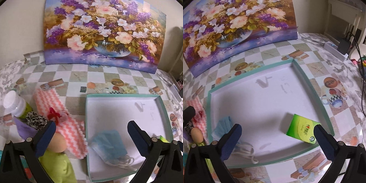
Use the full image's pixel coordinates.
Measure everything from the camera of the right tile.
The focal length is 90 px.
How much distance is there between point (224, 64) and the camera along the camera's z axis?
0.326m

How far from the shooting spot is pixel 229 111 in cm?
21.3

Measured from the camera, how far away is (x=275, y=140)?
16.8 cm

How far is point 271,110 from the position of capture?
8.01 inches

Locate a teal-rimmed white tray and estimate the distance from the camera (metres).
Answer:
(304, 74), 0.213 metres

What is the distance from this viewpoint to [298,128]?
15.3cm

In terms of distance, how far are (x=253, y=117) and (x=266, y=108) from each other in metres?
0.040

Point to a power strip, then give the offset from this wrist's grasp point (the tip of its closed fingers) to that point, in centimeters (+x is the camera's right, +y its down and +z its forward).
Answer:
[336,50], offset (25.1, -22.8, 14.2)

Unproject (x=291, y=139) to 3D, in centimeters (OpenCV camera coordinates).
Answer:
(3.7, 10.4, 16.5)

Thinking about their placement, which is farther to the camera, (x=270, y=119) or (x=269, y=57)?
(x=269, y=57)

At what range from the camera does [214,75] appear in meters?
0.302

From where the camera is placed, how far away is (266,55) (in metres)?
0.306

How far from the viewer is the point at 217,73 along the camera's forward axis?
306 mm

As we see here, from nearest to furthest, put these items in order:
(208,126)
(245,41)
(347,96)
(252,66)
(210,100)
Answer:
1. (208,126)
2. (347,96)
3. (210,100)
4. (252,66)
5. (245,41)

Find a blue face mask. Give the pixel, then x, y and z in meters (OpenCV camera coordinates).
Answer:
(223, 126), at (-0.127, 0.083, 0.173)

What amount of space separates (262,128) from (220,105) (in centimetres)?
15.2

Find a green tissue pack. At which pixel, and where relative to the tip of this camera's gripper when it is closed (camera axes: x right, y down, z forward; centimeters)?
(302,131), offset (4.9, 2.9, 2.5)

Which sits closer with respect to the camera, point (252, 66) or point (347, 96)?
point (347, 96)

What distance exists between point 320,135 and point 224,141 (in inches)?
4.05

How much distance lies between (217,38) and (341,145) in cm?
47.6

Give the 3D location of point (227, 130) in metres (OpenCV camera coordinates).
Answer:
(-0.109, 0.087, 0.165)
